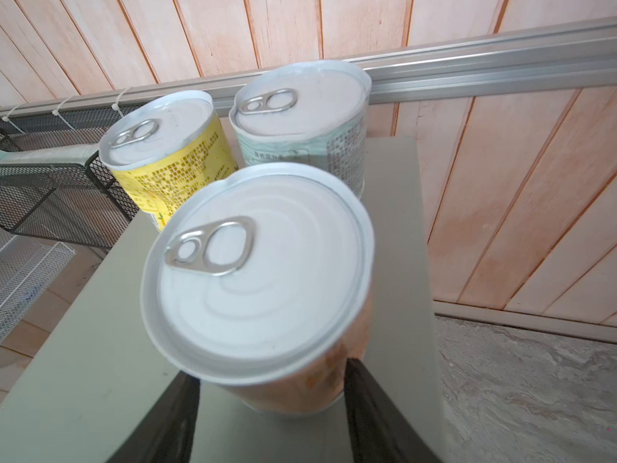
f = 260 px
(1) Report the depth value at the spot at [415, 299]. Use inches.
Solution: 5.2
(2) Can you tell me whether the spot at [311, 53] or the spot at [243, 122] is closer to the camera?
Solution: spot at [243, 122]
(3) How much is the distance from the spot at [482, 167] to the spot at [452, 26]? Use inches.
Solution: 5.8
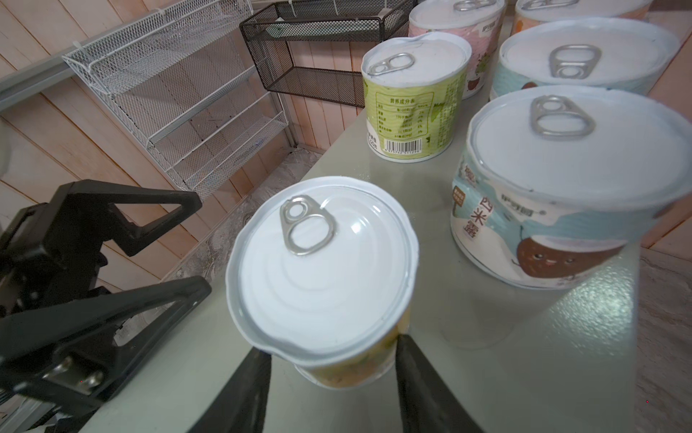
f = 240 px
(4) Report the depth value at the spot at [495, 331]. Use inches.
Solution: 4.7
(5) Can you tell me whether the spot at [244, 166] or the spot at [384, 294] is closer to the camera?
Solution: spot at [384, 294]
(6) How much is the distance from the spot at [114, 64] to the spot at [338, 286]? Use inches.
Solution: 22.5
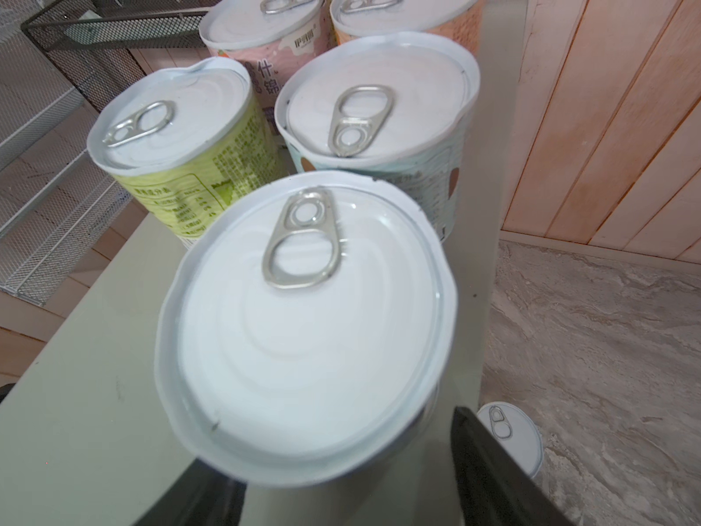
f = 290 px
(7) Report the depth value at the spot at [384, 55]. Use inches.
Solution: 4.7
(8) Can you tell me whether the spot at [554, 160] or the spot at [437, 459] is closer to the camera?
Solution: spot at [437, 459]
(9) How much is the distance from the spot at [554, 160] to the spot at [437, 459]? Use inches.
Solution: 18.5
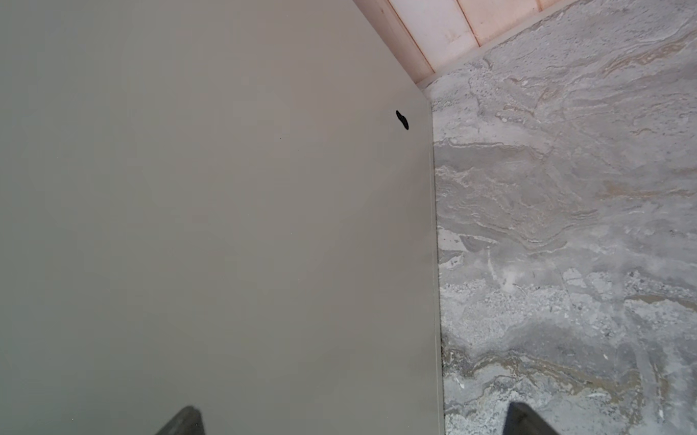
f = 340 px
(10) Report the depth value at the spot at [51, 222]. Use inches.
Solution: 4.6
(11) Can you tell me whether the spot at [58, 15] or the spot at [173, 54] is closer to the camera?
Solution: spot at [58, 15]
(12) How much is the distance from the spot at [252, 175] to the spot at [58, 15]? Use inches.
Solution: 3.8
